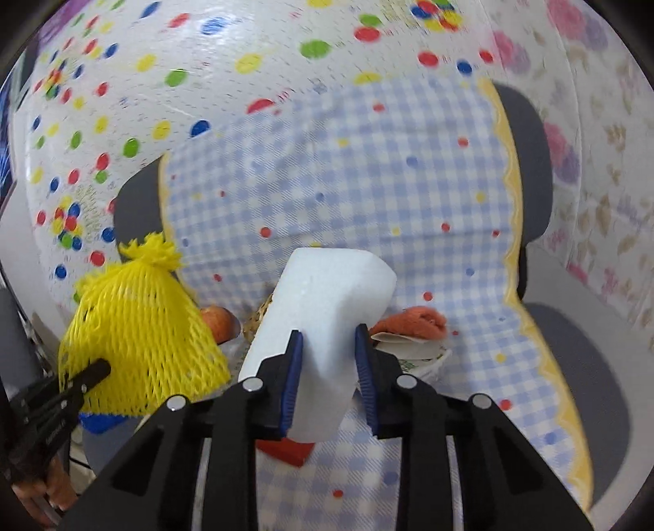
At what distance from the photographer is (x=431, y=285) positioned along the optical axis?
36.5cm

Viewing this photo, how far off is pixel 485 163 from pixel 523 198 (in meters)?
0.080

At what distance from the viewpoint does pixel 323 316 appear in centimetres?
11.7

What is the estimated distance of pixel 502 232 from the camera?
0.300m

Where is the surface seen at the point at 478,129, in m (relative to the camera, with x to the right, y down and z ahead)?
(0.211, -0.204, 0.259)

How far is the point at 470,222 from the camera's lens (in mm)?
305

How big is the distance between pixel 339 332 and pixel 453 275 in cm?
30.2

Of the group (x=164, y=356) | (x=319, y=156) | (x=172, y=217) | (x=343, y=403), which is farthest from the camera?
(x=172, y=217)

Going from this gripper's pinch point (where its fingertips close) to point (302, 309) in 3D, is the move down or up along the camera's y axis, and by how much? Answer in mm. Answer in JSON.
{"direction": "up", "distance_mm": 20}

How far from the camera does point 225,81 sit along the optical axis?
33.9 centimetres

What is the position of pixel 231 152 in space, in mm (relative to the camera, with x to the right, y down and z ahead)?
(-139, -181, 321)

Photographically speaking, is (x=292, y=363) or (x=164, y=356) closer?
(x=292, y=363)

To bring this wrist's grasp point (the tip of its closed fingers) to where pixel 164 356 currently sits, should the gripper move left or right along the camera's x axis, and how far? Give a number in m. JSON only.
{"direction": "left", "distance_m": 0.138}

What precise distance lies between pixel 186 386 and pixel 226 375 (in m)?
0.049

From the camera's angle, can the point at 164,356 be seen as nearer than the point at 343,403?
No

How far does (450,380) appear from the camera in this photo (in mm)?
252

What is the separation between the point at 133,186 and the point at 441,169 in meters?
0.562

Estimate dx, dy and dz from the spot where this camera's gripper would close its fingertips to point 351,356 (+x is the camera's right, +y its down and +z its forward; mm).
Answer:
(11, 2, -11)

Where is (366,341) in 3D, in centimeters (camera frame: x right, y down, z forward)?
(1.7, 2.8, 10.4)

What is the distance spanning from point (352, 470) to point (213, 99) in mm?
593

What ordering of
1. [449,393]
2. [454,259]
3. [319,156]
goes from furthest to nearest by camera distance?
1. [454,259]
2. [319,156]
3. [449,393]

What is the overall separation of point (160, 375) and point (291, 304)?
0.470 feet

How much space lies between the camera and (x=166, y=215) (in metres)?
0.374

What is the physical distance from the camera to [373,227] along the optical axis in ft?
1.089

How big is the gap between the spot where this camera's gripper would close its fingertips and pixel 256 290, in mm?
287

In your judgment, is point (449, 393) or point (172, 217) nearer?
point (449, 393)

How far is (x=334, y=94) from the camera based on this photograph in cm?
29.6
